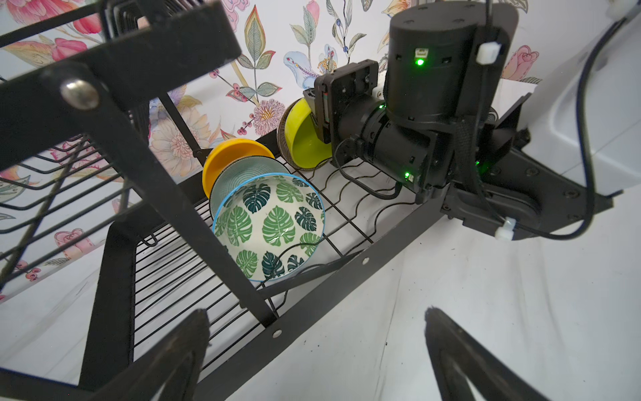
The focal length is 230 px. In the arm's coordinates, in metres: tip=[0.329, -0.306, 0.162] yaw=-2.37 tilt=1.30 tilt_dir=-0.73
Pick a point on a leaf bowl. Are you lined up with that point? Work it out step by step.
Leaf bowl: at (270, 216)
Where the gripper would land if it went straight down: (356, 392)
Offset right in the picture ≈ -0.082 m
Offset up in the picture ≈ 0.159 m
Picture right, in the arm's axes = (cos(yaw), sin(yaw)) = (cos(-2.37), sin(-2.37)) = (-0.717, -0.697)
Picture up, in the arm's axes = (-sin(yaw), cos(yaw)) = (0.697, -0.717)
Move = offset right × picture right + offset up × picture up = -0.082 × (-0.717, -0.697) + 0.159 × (0.697, -0.717) = (0.170, -0.057) m
Target = tip + move = (0.329, -0.306) + (0.170, -0.057) = (0.499, -0.363) m
Distance to move = √(0.170² + (-0.057)²) = 0.179 m
Lined up (within 0.02 m)? 0.179 ≥ 0.02, so no
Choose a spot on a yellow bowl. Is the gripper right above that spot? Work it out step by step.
Yellow bowl: at (237, 148)
Where the gripper would land if it went straight down: (356, 392)
Offset right in the picture ≈ -0.121 m
Offset up in the picture ≈ 0.237 m
Picture right, in the arm's axes = (cos(yaw), sin(yaw)) = (cos(-2.37), sin(-2.37)) = (-0.717, -0.697)
Picture up, in the arm's axes = (-sin(yaw), cos(yaw)) = (0.697, -0.717)
Move = offset right × picture right + offset up × picture up = -0.121 × (-0.717, -0.697) + 0.237 × (0.697, -0.717) = (0.252, -0.086) m
Target = tip + move = (0.329, -0.306) + (0.252, -0.086) = (0.581, -0.392) m
Distance to move = √(0.252² + (-0.086)²) = 0.266 m
Lined up (within 0.02 m)? 0.266 ≥ 0.02, so no
